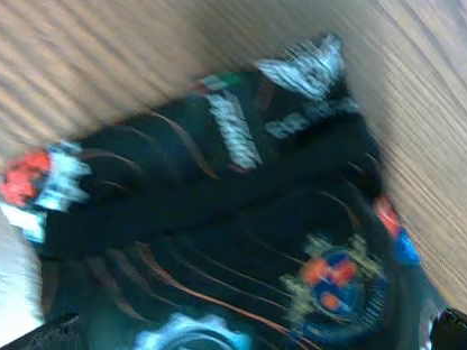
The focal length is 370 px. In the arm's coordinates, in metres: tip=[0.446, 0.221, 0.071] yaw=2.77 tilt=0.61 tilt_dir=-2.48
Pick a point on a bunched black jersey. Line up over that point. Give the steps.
Bunched black jersey: at (236, 223)
Going straight down, the gripper lands at: (214, 296)
Gap right in the picture ≈ 0.009 m
Gap up in the picture ≈ 0.028 m
Picture right, in the arm's axes = (cos(yaw), sin(yaw)) = (cos(2.77), sin(2.77)) = (-0.932, 0.363)
Picture up, in the arm's axes = (-sin(yaw), cos(yaw)) = (-0.363, -0.932)
Move = gap right * picture right + gap up * picture up = 0.009 * (-0.932, 0.363) + 0.028 * (-0.363, -0.932) = (-0.019, -0.023) m
Target = tip + move = (0.446, 0.221) + (-0.019, -0.023) = (0.427, 0.198) m
Distance to move = sqrt((-0.019)^2 + (-0.023)^2) = 0.030 m
Lined up before moving (within 0.02 m)? 0.030 >= 0.02, so no
